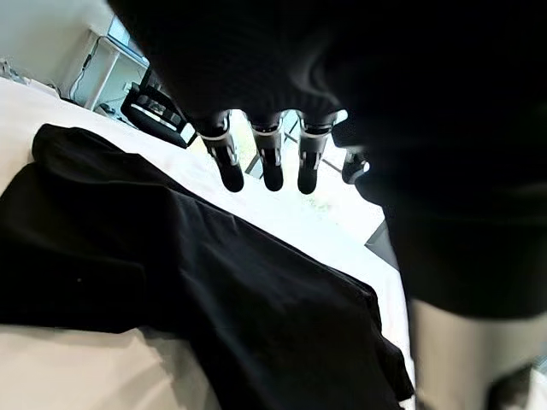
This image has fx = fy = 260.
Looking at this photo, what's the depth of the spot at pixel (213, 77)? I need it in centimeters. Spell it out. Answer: seven centimetres
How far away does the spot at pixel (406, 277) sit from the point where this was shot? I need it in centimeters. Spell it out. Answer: seven centimetres
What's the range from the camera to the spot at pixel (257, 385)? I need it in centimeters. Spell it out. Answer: seventeen centimetres
